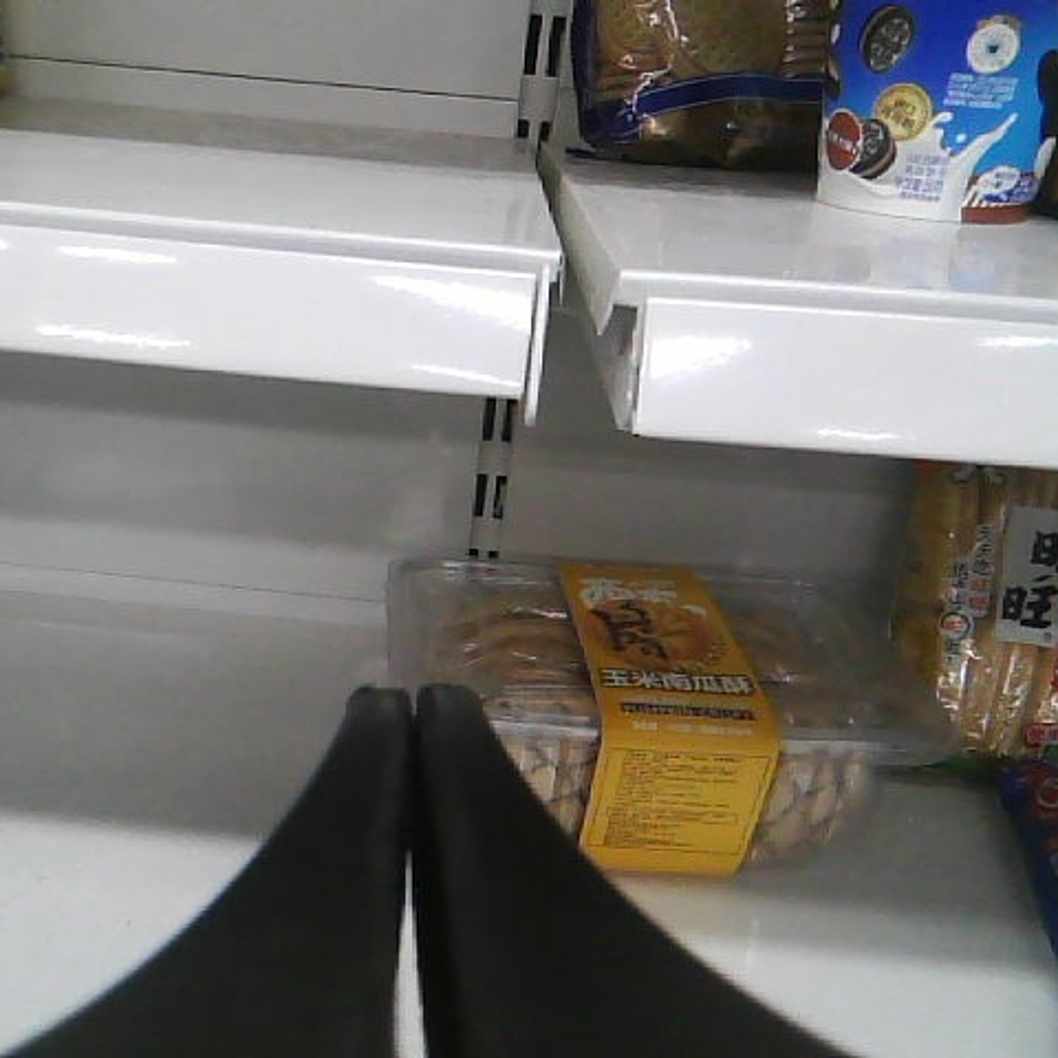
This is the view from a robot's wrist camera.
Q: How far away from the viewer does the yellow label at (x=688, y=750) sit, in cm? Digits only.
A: 44.2
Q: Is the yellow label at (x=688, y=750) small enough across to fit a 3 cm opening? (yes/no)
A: No.
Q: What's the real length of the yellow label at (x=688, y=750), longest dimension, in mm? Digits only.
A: 154
